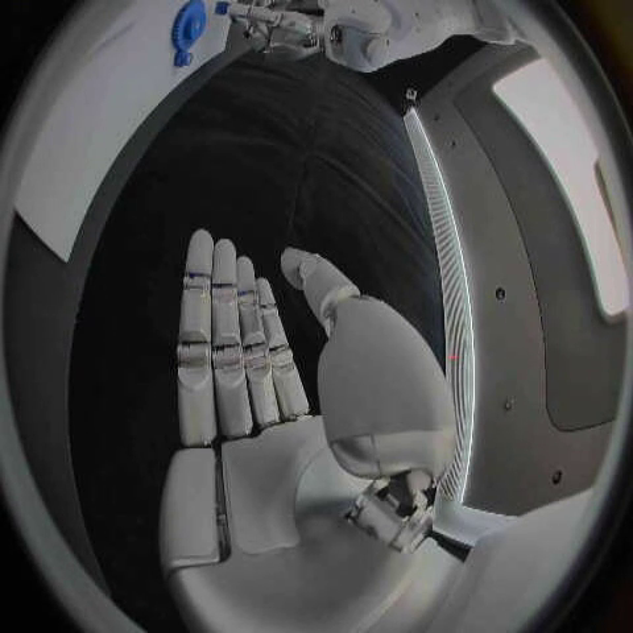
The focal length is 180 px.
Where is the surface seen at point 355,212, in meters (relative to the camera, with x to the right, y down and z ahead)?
(0.206, -0.394, 0.778)

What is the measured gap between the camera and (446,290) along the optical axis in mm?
1050

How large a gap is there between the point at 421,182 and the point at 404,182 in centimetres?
37.4

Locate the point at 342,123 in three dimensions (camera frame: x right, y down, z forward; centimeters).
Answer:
(19.5, -99.7, 88.0)

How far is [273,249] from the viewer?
0.575 meters

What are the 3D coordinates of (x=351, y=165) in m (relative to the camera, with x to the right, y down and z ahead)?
(0.216, -0.663, 0.830)

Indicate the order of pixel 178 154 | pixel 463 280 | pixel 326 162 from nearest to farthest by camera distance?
1. pixel 178 154
2. pixel 326 162
3. pixel 463 280

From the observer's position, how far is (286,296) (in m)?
0.574

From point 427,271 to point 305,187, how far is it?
87.7 cm

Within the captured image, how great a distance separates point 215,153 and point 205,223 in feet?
0.857

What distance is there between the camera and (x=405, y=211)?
3.275 feet

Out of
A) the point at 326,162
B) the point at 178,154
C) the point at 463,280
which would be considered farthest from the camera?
the point at 463,280

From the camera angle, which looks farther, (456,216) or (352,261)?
(456,216)

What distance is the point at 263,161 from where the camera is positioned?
59.3cm

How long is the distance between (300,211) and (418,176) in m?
1.369

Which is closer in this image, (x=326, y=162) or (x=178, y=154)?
(x=178, y=154)

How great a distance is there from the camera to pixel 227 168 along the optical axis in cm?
52.3

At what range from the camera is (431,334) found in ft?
3.078

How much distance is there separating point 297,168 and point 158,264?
1.992 feet

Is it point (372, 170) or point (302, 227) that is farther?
point (372, 170)

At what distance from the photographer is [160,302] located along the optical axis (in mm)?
376

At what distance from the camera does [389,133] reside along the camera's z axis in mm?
1172

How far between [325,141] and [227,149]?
0.518 meters
